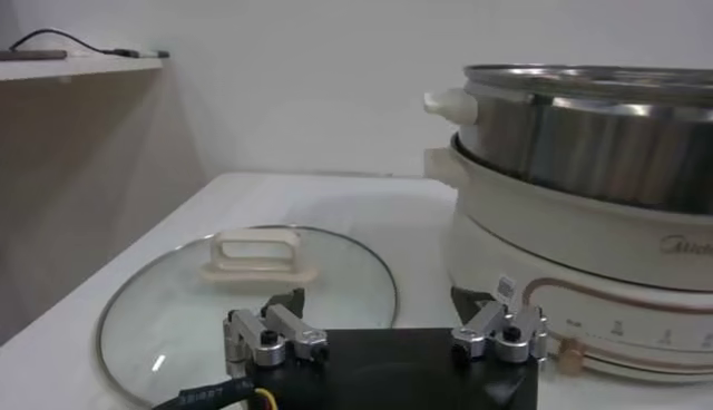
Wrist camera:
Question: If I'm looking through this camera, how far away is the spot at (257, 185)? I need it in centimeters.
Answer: 66.3 centimeters

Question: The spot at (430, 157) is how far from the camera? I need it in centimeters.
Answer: 37.4 centimeters

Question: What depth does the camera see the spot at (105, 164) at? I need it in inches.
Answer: 29.4 inches

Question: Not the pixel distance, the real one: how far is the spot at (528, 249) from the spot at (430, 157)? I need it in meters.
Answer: 0.136 meters

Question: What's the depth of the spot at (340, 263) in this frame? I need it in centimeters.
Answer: 43.2 centimeters

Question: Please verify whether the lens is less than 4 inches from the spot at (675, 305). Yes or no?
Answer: No

